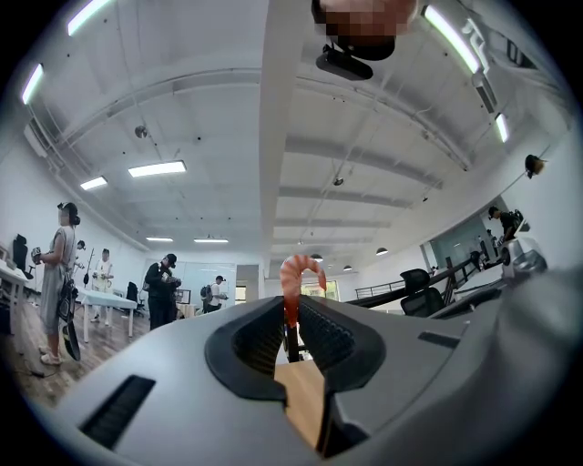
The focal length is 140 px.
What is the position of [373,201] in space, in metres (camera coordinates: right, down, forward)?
(2.743, -0.955, 4.056)

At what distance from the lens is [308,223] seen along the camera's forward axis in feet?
16.314

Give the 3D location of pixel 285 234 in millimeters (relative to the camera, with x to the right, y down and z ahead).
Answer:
(-155, 154, 5684)

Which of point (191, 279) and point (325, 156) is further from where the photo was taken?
point (191, 279)

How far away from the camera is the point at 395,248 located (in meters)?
5.290

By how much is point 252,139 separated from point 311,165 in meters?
1.396

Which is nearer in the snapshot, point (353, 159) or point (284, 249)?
point (353, 159)

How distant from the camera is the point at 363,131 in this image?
6.920ft

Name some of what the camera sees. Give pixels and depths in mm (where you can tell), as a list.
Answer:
- broad white beam (286, 109): 732 mm
- white table (109, 299)

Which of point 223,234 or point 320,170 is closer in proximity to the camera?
point 320,170

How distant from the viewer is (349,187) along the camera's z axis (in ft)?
11.674

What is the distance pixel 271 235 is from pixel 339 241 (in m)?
4.937

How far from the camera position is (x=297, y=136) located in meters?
2.262

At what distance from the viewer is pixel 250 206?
4.034 meters

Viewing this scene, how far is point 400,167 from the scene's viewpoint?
9.283 feet

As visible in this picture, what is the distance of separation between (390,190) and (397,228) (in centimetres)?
258.4

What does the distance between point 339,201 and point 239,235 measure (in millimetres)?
4153

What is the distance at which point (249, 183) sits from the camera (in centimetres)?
323.5
